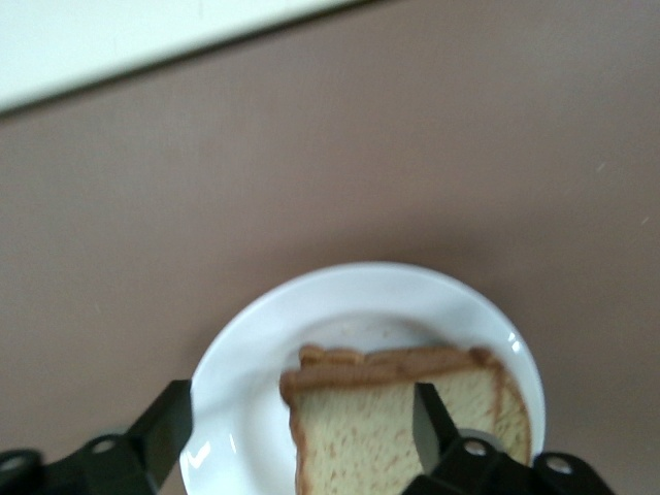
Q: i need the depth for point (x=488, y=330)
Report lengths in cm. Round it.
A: 24 cm.
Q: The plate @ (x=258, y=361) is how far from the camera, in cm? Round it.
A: 24 cm or so.
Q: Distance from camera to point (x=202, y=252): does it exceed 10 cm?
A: yes
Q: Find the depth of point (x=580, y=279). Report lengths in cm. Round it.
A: Close to 27 cm.
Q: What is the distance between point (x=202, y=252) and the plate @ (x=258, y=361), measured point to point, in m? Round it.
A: Straight line: 0.08 m.
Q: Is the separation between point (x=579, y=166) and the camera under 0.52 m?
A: yes
